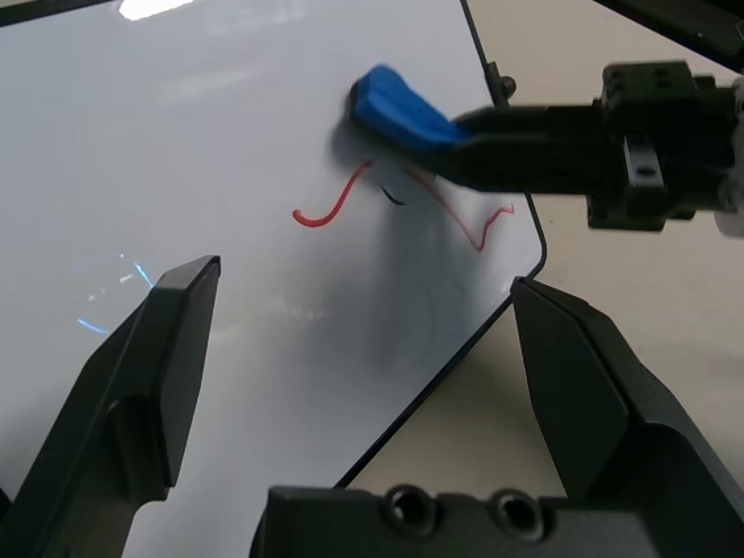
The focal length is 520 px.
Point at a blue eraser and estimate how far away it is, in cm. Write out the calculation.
Position in the image: (389, 107)
Edge pixels: (359, 80), (439, 150)
Size in pixels = sqrt((439 - 359)^2 + (150 - 80)^2) = 106 px
Physical size ≈ 4.5 cm
Depth = focal length * physical size / size in pixels = 520 * 4.5 / 106 = 22.1 cm
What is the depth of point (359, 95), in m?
0.22
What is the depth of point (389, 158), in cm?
23.4
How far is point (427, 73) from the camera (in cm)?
24.9
